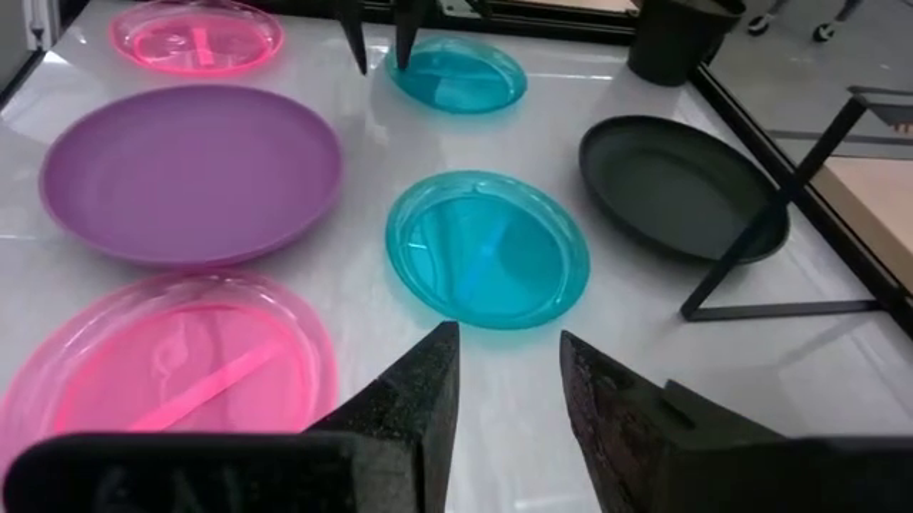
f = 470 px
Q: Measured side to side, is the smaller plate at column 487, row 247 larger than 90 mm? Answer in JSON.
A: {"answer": true}
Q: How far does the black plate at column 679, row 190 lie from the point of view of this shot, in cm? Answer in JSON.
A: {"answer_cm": 44.3}
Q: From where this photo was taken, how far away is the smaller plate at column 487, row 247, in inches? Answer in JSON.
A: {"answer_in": 14.2}
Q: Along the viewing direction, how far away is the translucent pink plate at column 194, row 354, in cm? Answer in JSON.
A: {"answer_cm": 26.7}
